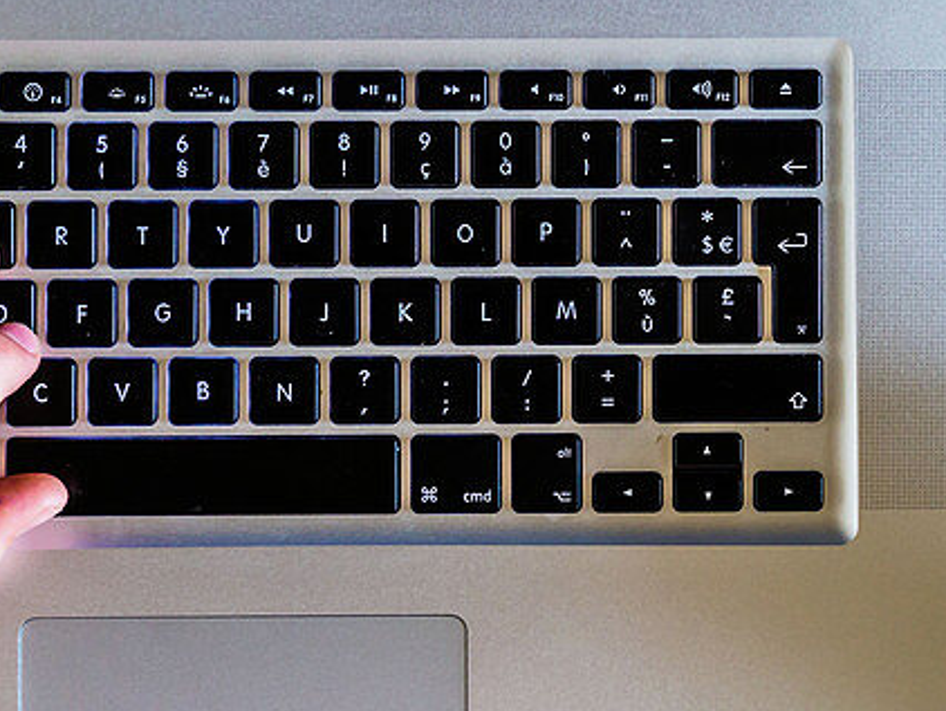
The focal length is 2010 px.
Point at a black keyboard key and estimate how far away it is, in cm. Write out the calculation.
Position in the image: (218, 474)
Opposite edges: (5, 465), (395, 478)
Apparent size = sqrt((395 - 5)^2 + (478 - 465)^2) = 390 px
True size ≈ 8.8 cm
Depth = focal length * true size / apparent size = 2010 * 8.8 / 390 = 45.4 cm
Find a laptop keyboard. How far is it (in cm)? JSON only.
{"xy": [337, 270], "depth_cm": 45.6}
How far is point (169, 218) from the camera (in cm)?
45.6
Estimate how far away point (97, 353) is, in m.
0.455
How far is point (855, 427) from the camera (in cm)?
46.2
